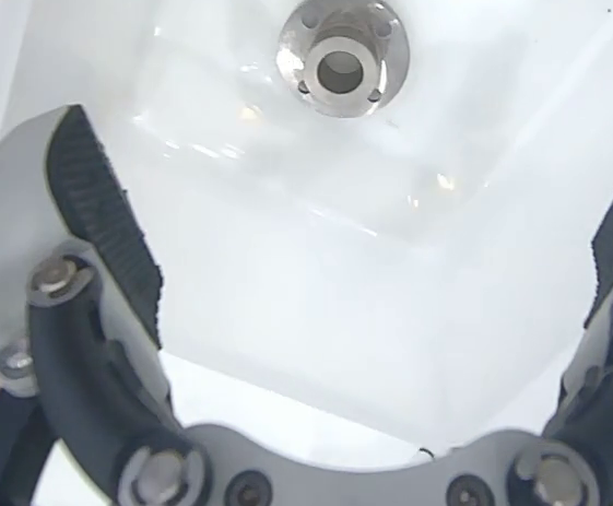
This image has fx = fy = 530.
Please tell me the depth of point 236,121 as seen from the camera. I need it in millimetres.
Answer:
Around 245 millimetres
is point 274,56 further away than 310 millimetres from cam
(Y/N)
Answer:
N
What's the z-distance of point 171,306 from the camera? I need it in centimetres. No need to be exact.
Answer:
Around 21 centimetres
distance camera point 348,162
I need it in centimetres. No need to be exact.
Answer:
Around 25 centimetres
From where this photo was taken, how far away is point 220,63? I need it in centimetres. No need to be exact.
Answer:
Around 23 centimetres
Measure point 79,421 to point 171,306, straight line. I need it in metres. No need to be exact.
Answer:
Around 0.14 metres
